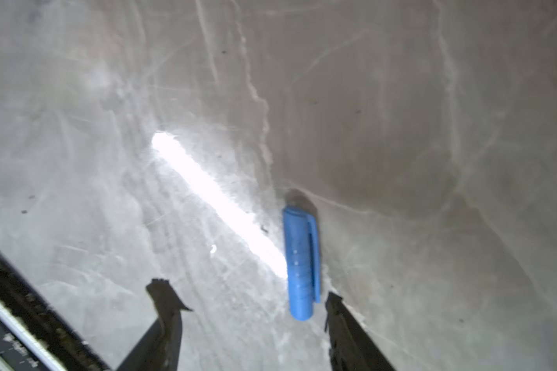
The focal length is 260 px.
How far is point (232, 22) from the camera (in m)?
0.127
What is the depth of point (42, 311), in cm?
21.4
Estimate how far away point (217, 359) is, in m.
0.174
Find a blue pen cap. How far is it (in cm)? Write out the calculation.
Pixel: (301, 262)
Opposite edges: (299, 208), (307, 319)
Span in the image = √((307 − 299)² + (319 − 208)²) = 111 px
Real span ≈ 5.8 cm
Distance from the camera = focal length × real span ÷ span in the image = 260 × 5.8 ÷ 111 = 13.6 cm
